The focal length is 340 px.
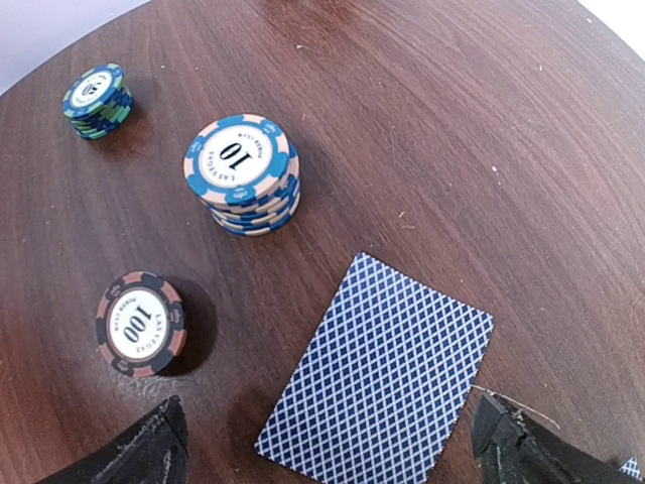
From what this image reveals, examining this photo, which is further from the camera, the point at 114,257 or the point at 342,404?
the point at 114,257

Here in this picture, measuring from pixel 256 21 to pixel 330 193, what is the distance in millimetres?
143

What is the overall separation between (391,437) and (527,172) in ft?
0.451

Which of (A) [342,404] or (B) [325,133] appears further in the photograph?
(B) [325,133]

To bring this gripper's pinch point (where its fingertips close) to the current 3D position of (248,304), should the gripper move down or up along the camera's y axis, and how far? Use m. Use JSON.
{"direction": "up", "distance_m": 0.030}

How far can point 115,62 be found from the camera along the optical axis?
0.184 meters

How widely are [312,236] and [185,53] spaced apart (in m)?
0.150

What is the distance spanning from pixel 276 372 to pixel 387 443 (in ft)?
0.160

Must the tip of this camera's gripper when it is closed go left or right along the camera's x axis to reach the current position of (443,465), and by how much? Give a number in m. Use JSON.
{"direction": "right", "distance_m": 0.043}

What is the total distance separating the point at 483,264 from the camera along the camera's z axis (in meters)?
0.133

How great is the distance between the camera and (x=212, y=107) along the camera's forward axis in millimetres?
164

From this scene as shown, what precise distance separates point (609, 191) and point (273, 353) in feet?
0.643

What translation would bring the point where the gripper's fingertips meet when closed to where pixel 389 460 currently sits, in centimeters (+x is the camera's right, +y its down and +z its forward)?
(2.1, 2.6, 1.3)

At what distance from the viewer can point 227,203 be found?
0.113 meters

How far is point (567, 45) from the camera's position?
0.650 feet

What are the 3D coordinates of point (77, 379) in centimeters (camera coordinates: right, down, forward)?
(-11.0, 6.1, 11.3)

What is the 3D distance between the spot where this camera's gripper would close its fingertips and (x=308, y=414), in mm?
23

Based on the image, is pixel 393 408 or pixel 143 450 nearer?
pixel 143 450

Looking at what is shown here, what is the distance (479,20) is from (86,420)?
33.5cm

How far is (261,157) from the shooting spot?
119 mm

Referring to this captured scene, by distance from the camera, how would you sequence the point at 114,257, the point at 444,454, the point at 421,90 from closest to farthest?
the point at 444,454 < the point at 114,257 < the point at 421,90

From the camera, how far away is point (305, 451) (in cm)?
10.7

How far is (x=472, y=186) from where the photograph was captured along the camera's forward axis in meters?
0.147

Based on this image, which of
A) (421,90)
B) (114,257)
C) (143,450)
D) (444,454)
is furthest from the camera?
(421,90)

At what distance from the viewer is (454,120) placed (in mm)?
161

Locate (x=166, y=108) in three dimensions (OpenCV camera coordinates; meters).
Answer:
(-0.088, -0.072, 0.165)

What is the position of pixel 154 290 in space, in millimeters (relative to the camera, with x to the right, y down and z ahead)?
(-64, 19, 115)
